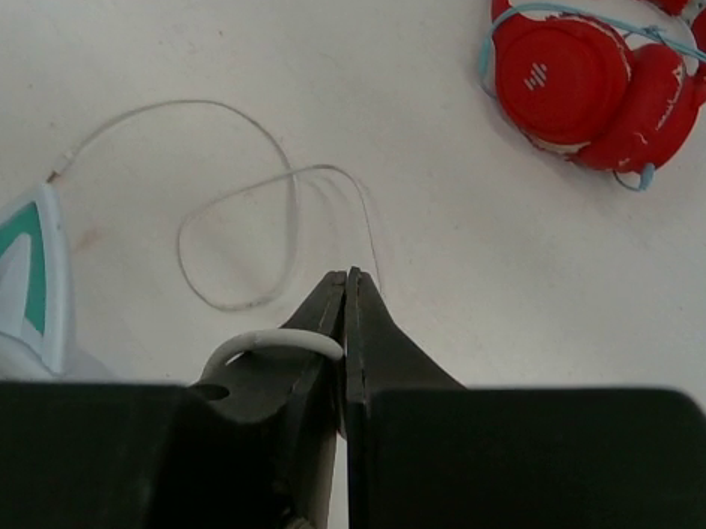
Set the gripper width for the ear cup located at (561,69): how wide is it? Answer in a sentence. -> It measures about 8.1 cm.
i need the depth for the headphones located at (599,102)
Answer in a sentence. -> It's about 34.7 cm away.
Range to the ear cup located at (561,69)? Tell me briefly. -> About 35.2 cm from the camera.
